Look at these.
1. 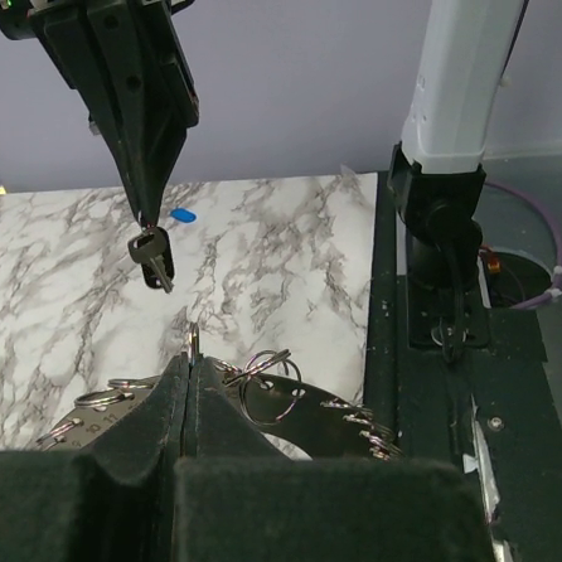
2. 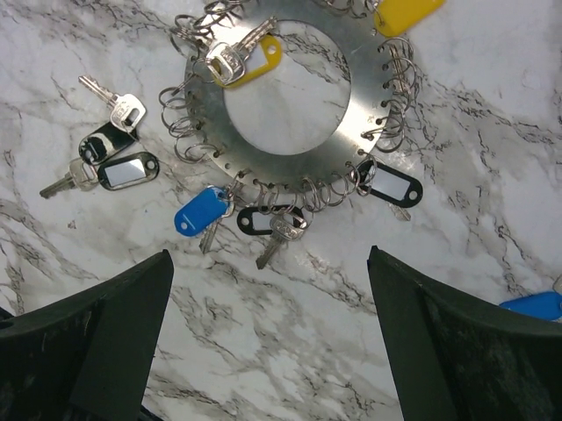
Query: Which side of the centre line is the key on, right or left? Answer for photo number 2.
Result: left
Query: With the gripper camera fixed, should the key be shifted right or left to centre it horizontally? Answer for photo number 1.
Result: right
